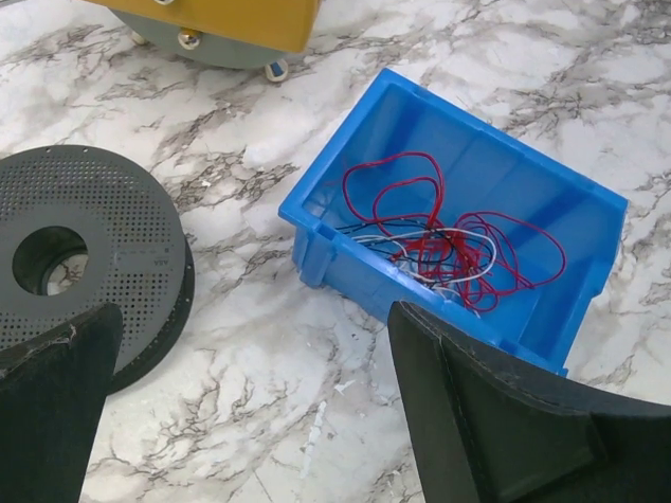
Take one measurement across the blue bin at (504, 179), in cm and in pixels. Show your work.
Actual size ≈ 23.9 cm
Edges: (317, 159), (587, 307)
Size in pixels = √((587 − 317)² + (307 − 159)²) = 308 px
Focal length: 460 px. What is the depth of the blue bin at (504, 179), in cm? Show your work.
Depth = focal length × actual size / size in pixels = 460 × 23.9 / 308 = 35.7 cm
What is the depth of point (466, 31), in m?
0.528
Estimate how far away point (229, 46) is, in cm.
41.9
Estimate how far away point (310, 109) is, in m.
0.478
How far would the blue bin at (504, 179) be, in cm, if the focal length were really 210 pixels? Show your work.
Depth = focal length × actual size / size in pixels = 210 × 23.9 / 308 = 16.3 cm
